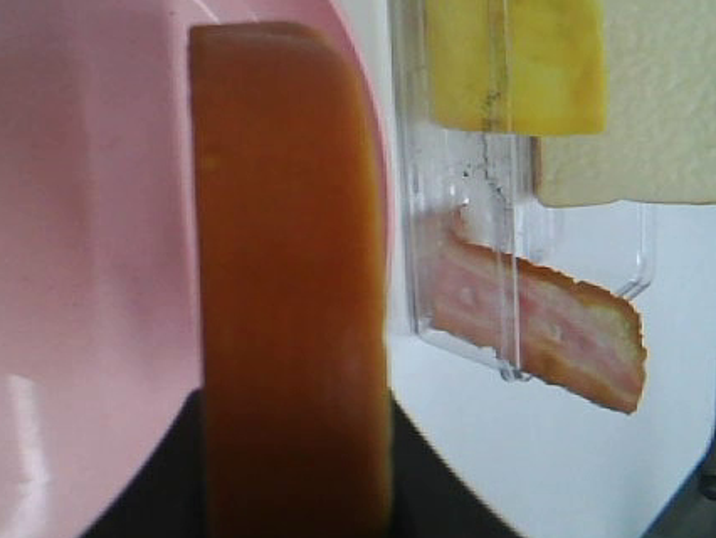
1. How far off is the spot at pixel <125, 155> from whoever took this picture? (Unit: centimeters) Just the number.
22.8
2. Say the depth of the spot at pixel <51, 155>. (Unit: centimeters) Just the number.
21.1
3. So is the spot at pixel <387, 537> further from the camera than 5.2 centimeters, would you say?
Yep.
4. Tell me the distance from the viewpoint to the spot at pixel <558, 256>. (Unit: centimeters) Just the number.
45.1
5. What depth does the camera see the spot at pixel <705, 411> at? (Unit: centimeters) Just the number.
70.2
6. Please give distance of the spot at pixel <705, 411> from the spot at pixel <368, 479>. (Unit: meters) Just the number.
0.686
